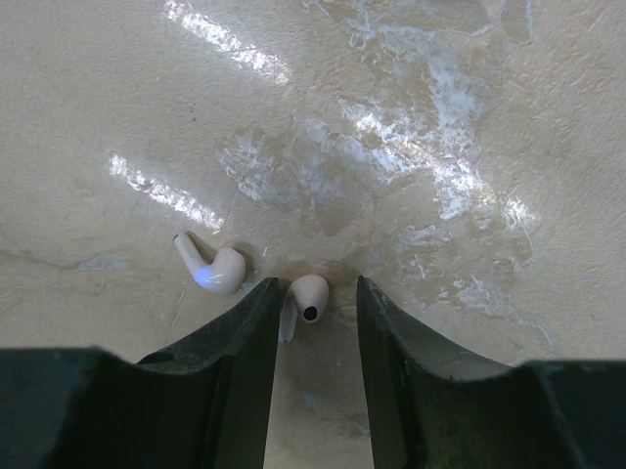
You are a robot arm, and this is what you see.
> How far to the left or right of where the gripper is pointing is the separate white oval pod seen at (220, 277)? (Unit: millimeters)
36 millimeters to the left.
